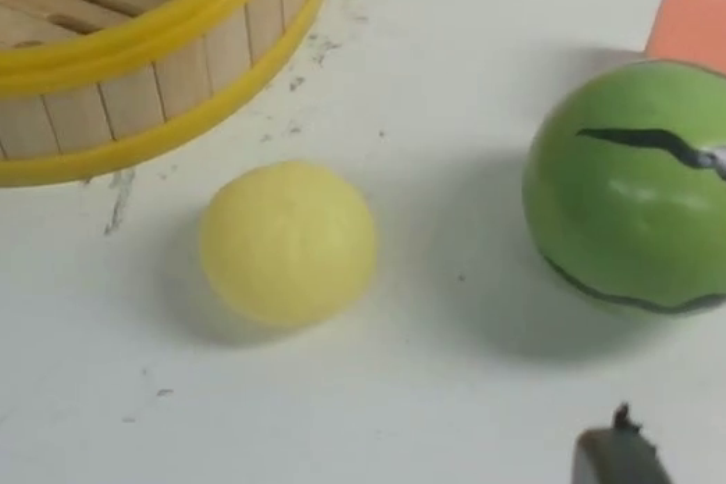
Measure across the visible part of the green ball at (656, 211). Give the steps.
Real span ≈ 6.9 cm
Edges: (636, 307), (689, 64)
Span in pixels = sqrt((689 - 636)^2 + (307 - 64)^2) = 249 px
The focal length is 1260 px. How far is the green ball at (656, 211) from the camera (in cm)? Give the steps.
Depth = focal length * real span / span in pixels = 1260 * 6.9 / 249 = 34.9 cm
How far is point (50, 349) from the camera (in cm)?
39.8
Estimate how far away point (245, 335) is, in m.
0.40
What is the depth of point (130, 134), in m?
0.42
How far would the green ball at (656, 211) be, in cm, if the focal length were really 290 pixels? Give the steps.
Depth = focal length * real span / span in pixels = 290 * 6.9 / 249 = 8.0 cm
